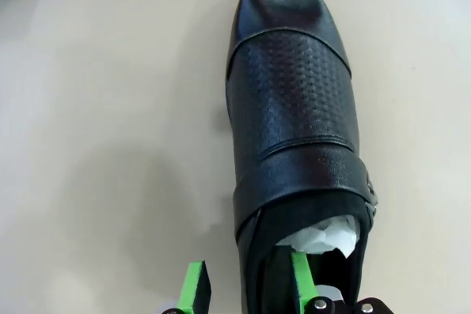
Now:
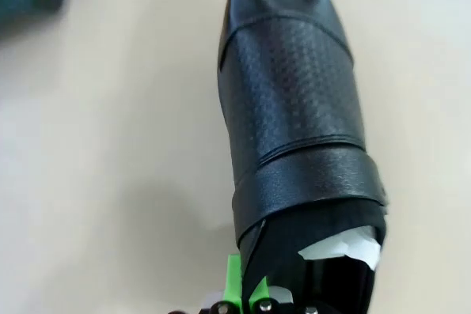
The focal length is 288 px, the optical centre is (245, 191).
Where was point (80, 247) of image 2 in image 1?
[25, 208]
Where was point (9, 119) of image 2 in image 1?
out of view
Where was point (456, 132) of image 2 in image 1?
[451, 135]
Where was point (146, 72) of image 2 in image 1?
[117, 22]
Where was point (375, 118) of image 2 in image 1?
[364, 103]
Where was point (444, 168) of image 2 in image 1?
[433, 172]
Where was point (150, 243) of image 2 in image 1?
[96, 211]
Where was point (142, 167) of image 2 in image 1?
[97, 125]
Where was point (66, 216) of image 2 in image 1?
[15, 173]
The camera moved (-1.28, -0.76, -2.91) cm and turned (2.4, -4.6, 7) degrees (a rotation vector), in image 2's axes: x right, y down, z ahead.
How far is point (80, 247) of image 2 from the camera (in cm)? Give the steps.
Same point in image 1: (25, 208)
Lens distortion: too large to triangulate
Estimated depth: about 24.2 cm
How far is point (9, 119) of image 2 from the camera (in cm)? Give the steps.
Same point in image 1: out of view, so can't triangulate
Estimated depth: about 21.7 cm
